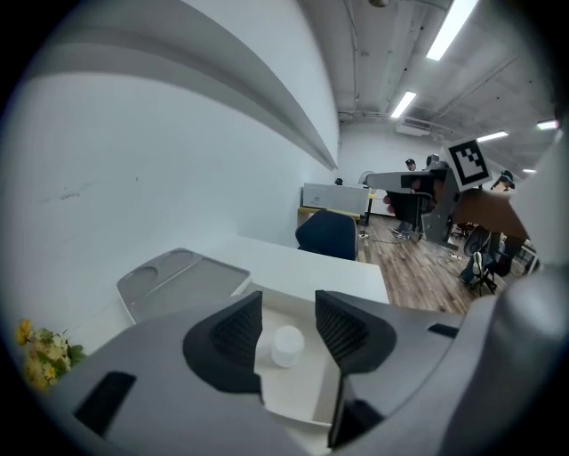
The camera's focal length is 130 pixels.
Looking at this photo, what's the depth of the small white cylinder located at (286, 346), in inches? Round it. It's about 5 in away.
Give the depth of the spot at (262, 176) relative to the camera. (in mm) The spot at (262, 176) sits about 726 mm away.
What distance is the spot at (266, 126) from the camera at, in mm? Estimated at 649 mm.
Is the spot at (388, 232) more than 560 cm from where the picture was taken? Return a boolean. false
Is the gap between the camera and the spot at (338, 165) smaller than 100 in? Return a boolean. false
